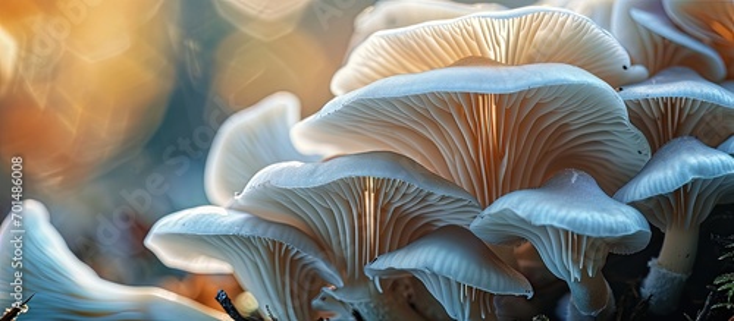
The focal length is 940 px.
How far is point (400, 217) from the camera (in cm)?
22.7
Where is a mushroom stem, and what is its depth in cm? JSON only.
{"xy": [671, 270], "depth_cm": 22.6}
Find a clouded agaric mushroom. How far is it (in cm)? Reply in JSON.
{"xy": [486, 125], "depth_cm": 21.9}
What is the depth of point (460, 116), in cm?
21.5
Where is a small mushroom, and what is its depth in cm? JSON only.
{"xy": [491, 46], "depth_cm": 22.4}
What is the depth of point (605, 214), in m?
0.189
